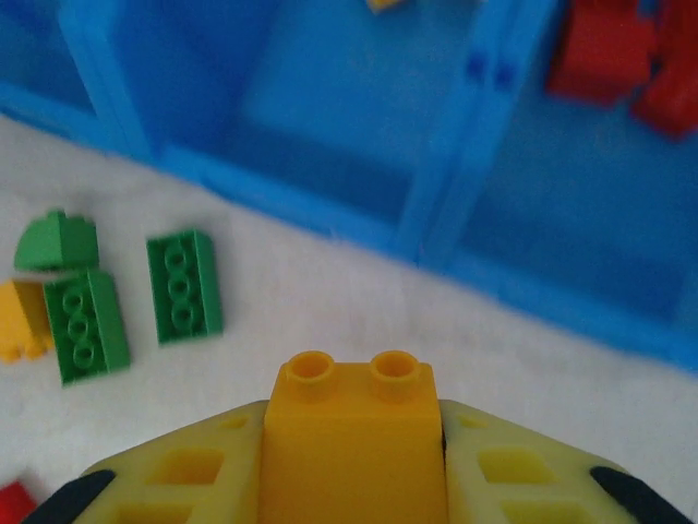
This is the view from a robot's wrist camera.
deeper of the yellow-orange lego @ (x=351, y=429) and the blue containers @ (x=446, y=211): The blue containers.
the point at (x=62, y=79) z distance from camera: 29 centimeters.
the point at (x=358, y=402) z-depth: 8 centimeters.
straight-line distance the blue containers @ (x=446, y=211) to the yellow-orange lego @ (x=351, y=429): 11 centimeters.
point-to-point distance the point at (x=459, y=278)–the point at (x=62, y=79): 29 centimeters.
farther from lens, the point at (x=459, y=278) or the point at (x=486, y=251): The point at (x=486, y=251).
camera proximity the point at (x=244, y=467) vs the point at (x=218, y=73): The point at (x=244, y=467).
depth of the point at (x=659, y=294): 23 centimeters.
